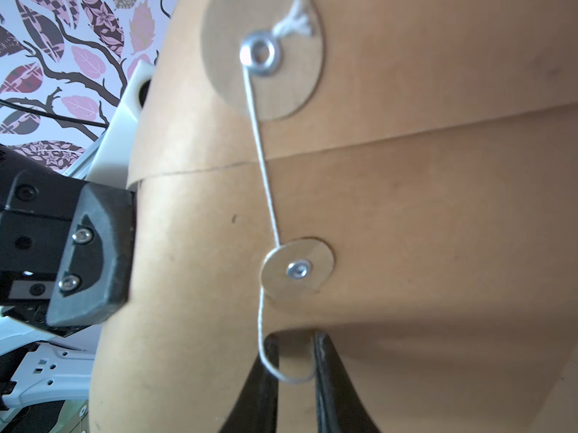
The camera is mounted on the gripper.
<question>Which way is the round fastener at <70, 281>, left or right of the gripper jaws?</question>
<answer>left</answer>
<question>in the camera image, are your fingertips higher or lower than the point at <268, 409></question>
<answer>higher</answer>
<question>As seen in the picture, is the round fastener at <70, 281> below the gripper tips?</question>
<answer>no</answer>
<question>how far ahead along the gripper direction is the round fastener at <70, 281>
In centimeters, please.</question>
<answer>2.4 cm</answer>
